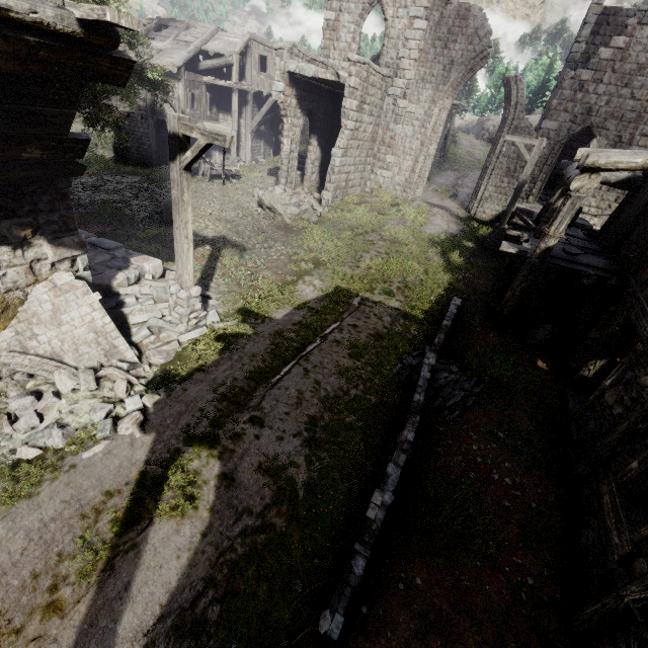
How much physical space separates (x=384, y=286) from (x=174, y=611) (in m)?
9.76

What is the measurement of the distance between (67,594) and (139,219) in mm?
13272

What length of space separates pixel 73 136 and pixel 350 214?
13.3 m

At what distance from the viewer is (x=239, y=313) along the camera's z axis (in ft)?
29.5

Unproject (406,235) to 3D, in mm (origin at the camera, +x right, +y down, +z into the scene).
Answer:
(4003, -4298, 15719)

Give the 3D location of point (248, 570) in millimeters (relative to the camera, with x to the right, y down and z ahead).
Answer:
(-1040, 3400, 4469)

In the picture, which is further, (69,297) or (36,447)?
(69,297)

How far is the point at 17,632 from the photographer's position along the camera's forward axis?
3705mm

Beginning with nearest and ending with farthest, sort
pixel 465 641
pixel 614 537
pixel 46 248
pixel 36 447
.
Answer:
pixel 465 641 → pixel 614 537 → pixel 36 447 → pixel 46 248

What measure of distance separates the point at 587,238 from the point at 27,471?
1696cm

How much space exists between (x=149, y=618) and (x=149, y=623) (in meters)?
0.05

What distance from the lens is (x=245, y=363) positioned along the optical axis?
7.60 metres

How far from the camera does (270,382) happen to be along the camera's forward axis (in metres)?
7.28

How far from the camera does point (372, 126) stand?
18.6m

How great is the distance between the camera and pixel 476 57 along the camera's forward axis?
650 inches

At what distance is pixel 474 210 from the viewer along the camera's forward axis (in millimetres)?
19359

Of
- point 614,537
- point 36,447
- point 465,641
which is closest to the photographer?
point 465,641

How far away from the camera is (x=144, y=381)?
681 centimetres

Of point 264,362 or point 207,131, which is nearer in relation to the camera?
point 207,131

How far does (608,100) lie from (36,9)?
21354 millimetres

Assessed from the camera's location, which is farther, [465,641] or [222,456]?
[222,456]

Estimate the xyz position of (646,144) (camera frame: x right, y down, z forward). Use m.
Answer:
(15.12, -8.43, 15.20)

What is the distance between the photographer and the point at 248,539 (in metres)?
4.74
